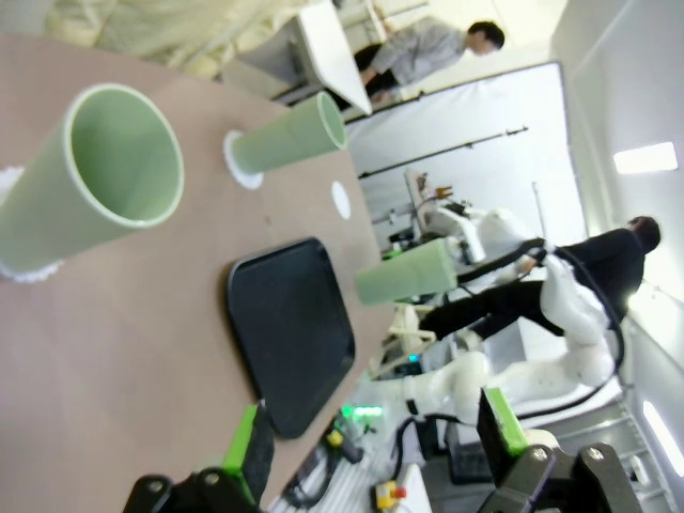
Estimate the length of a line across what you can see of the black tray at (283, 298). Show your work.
True size ≈ 26.3 cm
Edge pixels: (268, 252), (318, 411)
Size in the image = √((318 − 268)² + (411 − 252)²) = 167 px
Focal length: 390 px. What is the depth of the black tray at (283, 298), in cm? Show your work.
Depth = focal length × true size ÷ size in the image = 390 × 26.3 ÷ 167 = 61.4 cm
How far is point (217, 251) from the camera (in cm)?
48.3
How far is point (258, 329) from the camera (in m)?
0.521
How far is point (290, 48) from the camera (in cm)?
322.5
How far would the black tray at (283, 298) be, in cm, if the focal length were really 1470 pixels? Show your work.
Depth = focal length × true size ÷ size in the image = 1470 × 26.3 ÷ 167 = 231.5 cm
